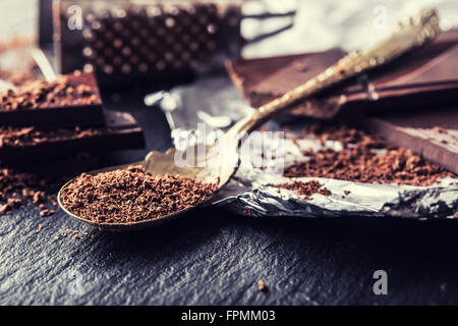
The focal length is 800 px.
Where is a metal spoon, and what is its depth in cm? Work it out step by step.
Pixel: (229, 145)
Edge pixels: (92, 224), (437, 16)
Span in the image = √((437 − 92)² + (224 − 16)²) = 403 px
Real span ≈ 11.5 cm
Depth = focal length × real span ÷ span in the image = 800 × 11.5 ÷ 403 = 22.8 cm
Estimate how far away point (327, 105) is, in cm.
23.8
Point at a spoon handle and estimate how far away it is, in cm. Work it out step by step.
Pixel: (348, 68)
Edge pixels: (228, 133), (438, 19)
Span in the image = √((438 − 228)² + (133 − 19)²) = 239 px
Real span ≈ 7.2 cm
Depth = focal length × real span ÷ span in the image = 800 × 7.2 ÷ 239 = 24.1 cm
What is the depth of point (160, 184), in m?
0.20
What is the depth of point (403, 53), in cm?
24.3
